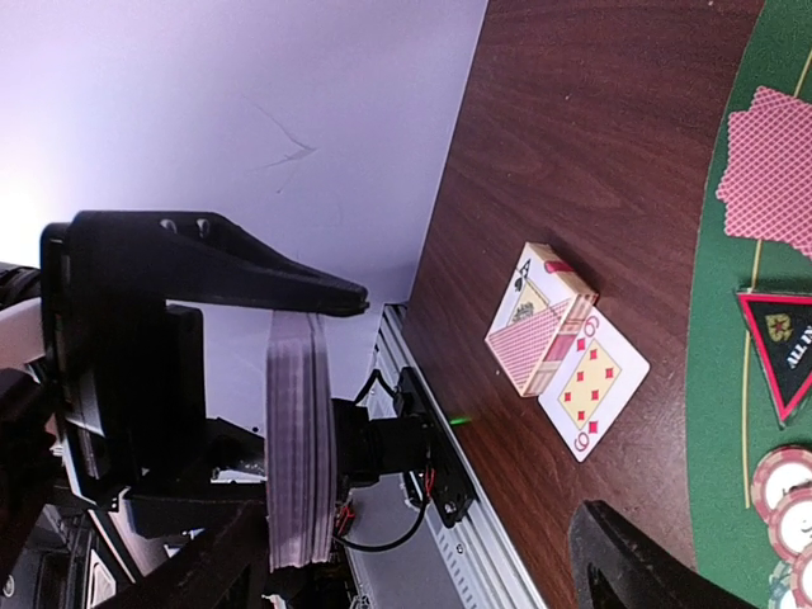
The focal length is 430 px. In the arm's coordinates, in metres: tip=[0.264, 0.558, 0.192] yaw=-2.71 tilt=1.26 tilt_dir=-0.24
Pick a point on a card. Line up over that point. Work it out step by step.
Card: at (602, 371)
Spot straight below the gripper: (748, 441)
Offset right in the image ≈ -0.099 m
Offset up in the image ≈ 0.045 m
Image right, in the arm's axes = (cos(yaw), sin(yaw)) = (cos(-2.71), sin(-2.71)) = (-0.908, -0.418)
Image up, in the arm's axes = (-sin(yaw), cos(yaw)) = (0.418, -0.908)
Move = offset right × image right + offset up × image up = -0.099 × (-0.908, -0.418) + 0.045 × (0.418, -0.908) = (0.109, 0.001) m
Goal = tip + move = (0.264, 0.558) + (0.109, 0.001) = (0.373, 0.559) m
Distance to move = √(0.109² + 0.001²) = 0.109 m
Lined up already (within 0.02 m)? 0.109 ≥ 0.02, so no
